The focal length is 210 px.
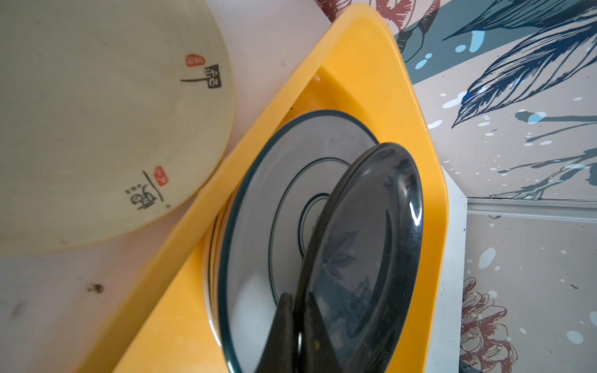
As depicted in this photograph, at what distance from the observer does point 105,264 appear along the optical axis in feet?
0.35

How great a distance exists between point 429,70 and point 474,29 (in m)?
0.06

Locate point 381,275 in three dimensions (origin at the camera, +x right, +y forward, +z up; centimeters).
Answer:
(6.5, 17.0, -6.6)

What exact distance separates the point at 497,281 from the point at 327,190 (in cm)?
74.2

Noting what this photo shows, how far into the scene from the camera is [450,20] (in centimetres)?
22.2

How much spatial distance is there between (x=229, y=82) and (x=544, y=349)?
84.4 cm

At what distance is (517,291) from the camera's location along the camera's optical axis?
0.57m

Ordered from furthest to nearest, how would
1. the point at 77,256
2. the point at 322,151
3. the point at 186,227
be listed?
the point at 322,151, the point at 77,256, the point at 186,227

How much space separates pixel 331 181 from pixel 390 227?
0.06 meters

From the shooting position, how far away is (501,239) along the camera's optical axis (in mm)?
627

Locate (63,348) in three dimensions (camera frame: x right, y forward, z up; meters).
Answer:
(-0.107, 0.097, -0.069)

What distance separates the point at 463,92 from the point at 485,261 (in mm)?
559

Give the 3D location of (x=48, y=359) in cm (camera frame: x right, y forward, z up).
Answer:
(-11.1, 9.4, -7.2)

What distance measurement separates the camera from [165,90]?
4.74 inches

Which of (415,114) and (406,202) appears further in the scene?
(415,114)

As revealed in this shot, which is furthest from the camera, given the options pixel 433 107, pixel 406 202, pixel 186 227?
pixel 433 107

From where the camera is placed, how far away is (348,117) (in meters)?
0.15

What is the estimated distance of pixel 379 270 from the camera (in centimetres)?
16.8

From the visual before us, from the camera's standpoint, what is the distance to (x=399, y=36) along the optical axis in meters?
0.25

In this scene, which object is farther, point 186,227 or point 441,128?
point 441,128

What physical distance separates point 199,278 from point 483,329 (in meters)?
0.80

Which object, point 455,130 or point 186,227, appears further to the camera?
point 455,130

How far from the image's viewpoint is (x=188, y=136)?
12.6 centimetres
